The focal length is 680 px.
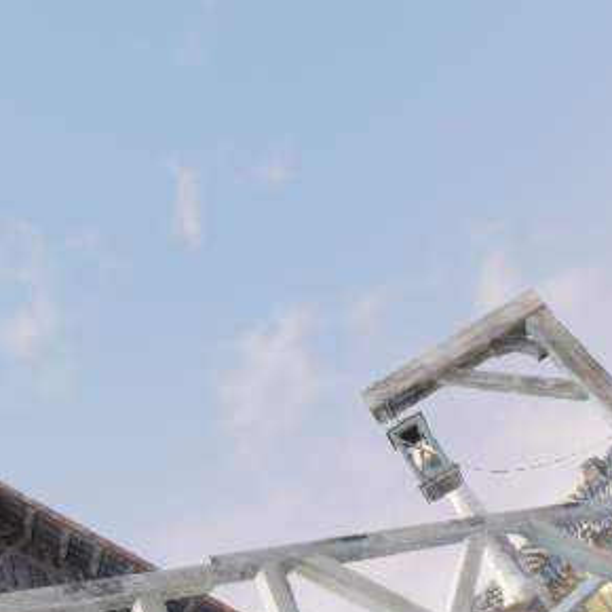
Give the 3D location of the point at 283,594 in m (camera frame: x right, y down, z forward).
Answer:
(-0.08, 1.07, 2.31)

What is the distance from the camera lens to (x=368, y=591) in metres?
2.45

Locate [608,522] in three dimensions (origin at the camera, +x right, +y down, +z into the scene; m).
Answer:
(9.04, 6.57, 19.30)

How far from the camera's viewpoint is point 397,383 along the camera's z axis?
16.8 ft

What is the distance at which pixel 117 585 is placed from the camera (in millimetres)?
2102

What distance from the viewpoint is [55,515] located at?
7.99 meters

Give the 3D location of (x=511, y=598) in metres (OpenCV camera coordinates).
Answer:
(6.81, 9.75, 20.87)

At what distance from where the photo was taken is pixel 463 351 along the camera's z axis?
16.7 feet

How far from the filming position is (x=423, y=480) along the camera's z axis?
440 cm

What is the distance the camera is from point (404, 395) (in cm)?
511

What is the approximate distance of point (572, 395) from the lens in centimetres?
468

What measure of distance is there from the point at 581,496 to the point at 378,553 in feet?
75.0

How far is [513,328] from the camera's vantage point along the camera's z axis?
5.12 metres
